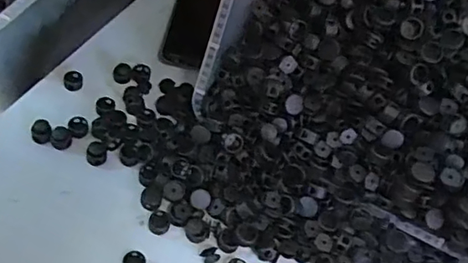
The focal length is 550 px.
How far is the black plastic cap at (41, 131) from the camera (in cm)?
45.7
